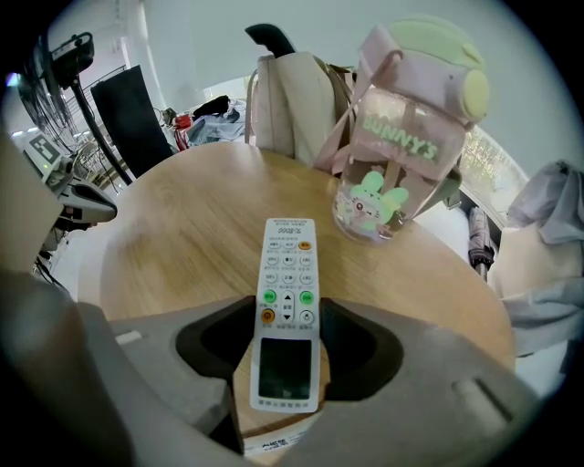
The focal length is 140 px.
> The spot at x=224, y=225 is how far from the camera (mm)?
153 mm, roughly.
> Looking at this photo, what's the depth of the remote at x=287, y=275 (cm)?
Its depth is about 9.5 cm.
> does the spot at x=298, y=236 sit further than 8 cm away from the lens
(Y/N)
Y
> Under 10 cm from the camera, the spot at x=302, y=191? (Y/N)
N
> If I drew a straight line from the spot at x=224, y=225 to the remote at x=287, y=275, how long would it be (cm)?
About 10.1 cm, straight-line.
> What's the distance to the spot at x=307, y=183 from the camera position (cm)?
I'd estimate 19.5 cm.
